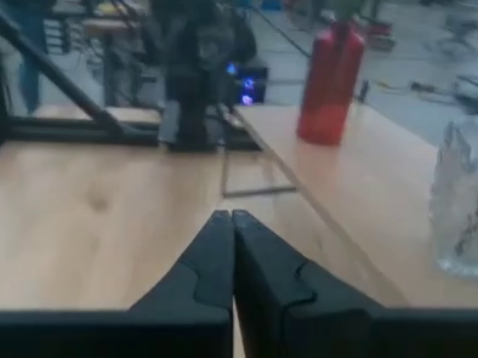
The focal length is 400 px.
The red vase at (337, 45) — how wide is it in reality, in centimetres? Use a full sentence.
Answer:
Edge to edge, the red vase at (337, 45) spans 5.0 cm.
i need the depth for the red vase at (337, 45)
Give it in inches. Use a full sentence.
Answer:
Seen from the camera, the red vase at (337, 45) lies at a depth of 15.5 in.
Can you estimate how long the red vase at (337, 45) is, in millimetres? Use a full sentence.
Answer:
The true length of the red vase at (337, 45), not its pixel size, is 127 mm.
